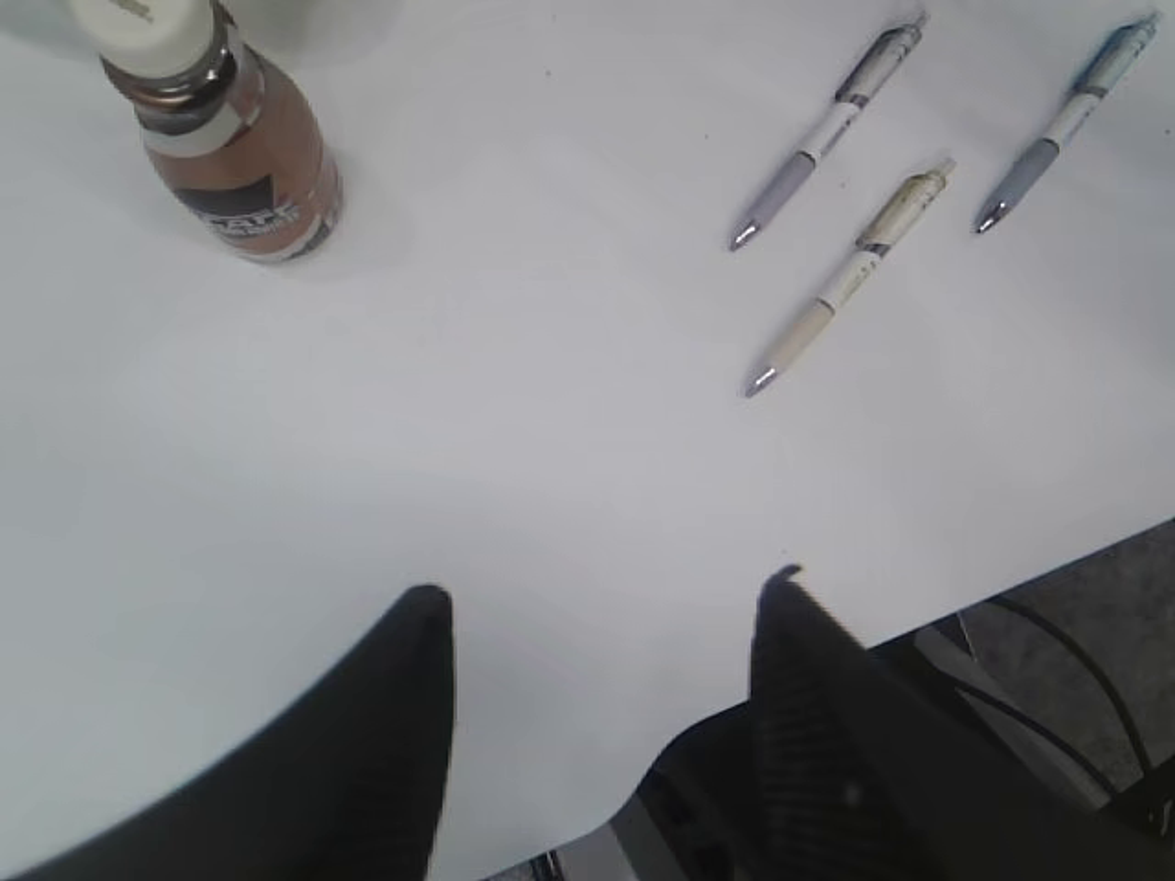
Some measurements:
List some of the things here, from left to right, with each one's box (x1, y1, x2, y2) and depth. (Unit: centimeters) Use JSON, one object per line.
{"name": "brown glass bottle", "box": [75, 0, 341, 262], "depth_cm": 28.5}
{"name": "retractable pen", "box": [729, 13, 929, 251], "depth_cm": 42.2}
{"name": "retractable pen", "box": [745, 158, 955, 398], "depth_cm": 41.8}
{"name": "retractable pen", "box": [975, 11, 1162, 233], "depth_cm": 44.1}

